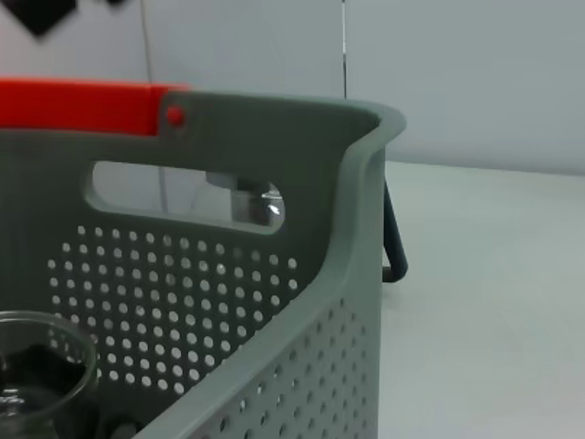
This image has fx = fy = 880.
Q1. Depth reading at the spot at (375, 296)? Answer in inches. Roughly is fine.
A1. 13

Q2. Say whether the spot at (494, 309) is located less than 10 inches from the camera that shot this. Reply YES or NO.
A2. NO.

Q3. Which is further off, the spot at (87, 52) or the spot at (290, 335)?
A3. spot at (87, 52)

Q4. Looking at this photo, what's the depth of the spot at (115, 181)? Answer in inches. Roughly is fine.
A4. 23

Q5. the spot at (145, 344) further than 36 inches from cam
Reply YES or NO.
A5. NO.

